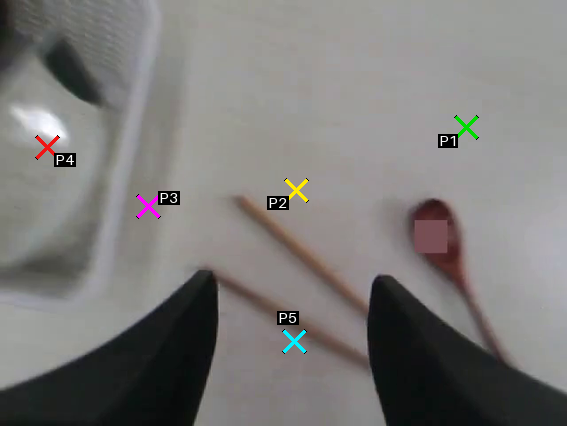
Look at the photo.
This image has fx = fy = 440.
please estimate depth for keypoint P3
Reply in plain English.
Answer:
Keypoint P3 is at a depth of 27.1 cm.
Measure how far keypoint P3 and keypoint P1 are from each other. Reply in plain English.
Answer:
Measured point to point, keypoint P3 and keypoint P1 are 26.7 cm apart.
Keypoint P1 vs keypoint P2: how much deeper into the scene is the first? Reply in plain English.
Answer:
The extra depth of keypoint P1 over keypoint P2 is 6.6 cm.
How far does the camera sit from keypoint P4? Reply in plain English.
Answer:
Keypoint P4 is at a depth of 25.4 cm.
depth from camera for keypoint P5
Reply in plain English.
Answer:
The camera sees keypoint P5 at a depth of 28.9 cm.
